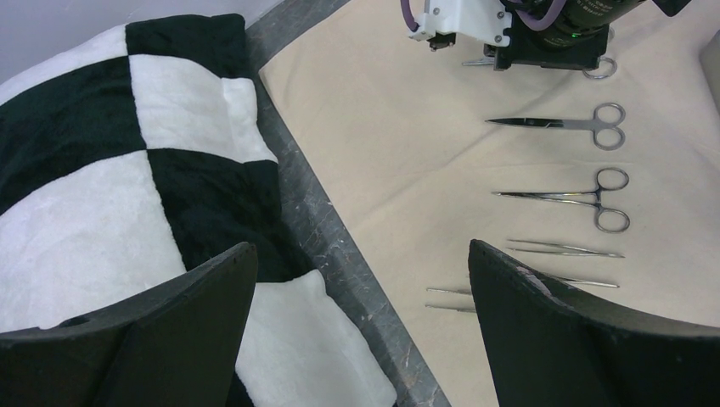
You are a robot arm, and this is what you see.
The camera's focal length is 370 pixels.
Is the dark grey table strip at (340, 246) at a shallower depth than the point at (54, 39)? yes
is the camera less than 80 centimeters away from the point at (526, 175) yes
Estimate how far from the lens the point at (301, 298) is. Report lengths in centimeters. about 33.9 centimeters
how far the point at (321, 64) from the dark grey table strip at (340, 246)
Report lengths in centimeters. about 26.1 centimeters
